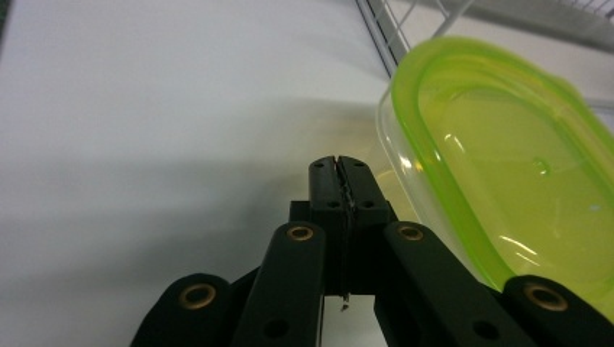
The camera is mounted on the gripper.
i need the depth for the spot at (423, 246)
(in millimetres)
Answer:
68 millimetres
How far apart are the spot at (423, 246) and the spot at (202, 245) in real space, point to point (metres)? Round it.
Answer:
0.07 metres
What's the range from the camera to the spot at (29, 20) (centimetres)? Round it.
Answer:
13 centimetres
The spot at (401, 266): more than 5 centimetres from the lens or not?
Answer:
Yep
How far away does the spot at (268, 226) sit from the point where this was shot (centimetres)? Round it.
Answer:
12 centimetres
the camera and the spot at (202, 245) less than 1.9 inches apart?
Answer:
Nope
